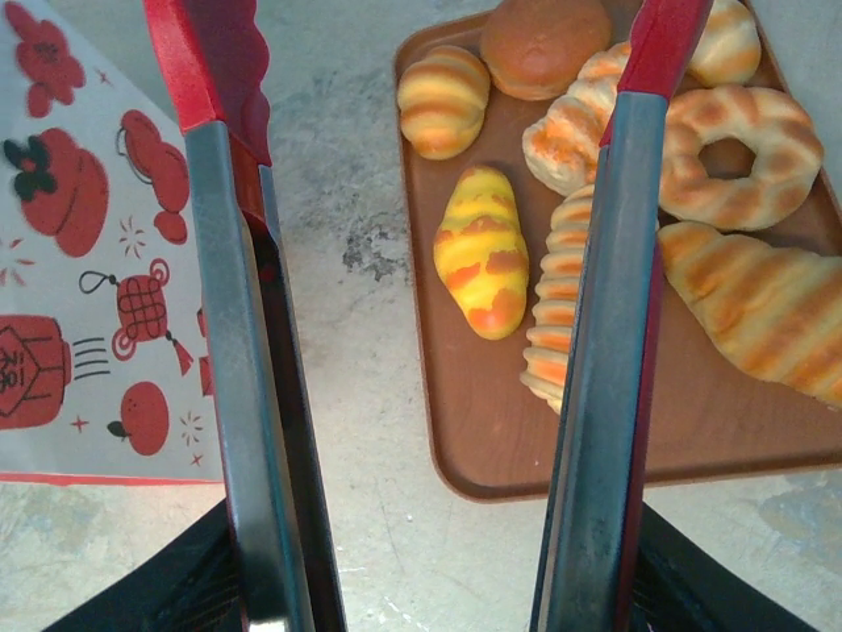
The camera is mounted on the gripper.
Question: Could you estimate the x, y, z coordinates of the bread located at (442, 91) relative to the camera? I'd like them in cm, and the axes are x right, y down, z forward.
Answer: (1.6, -16.0, 37.1)

